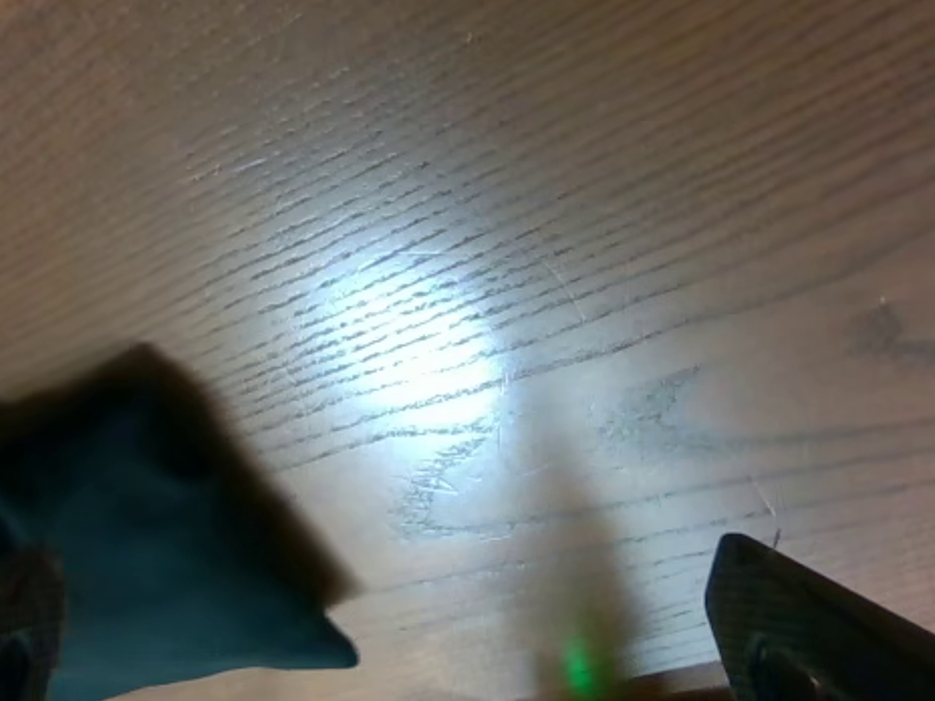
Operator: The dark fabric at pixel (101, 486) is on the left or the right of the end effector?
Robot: left
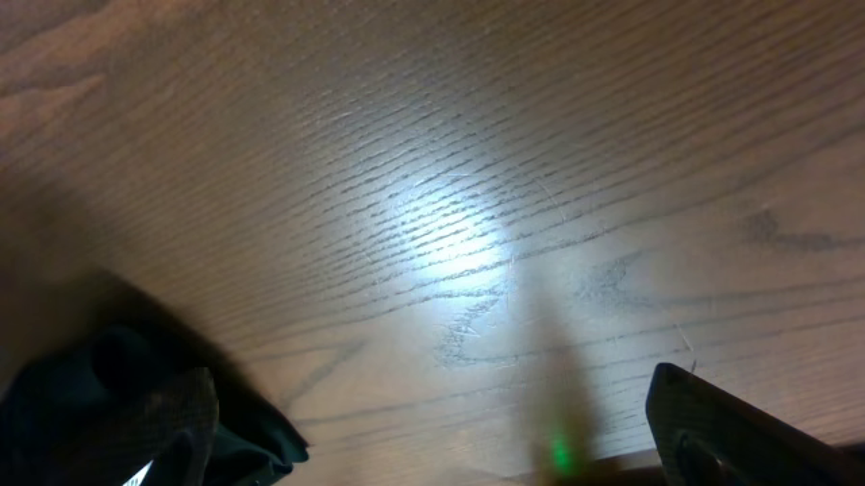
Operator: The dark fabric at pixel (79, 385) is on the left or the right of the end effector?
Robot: left
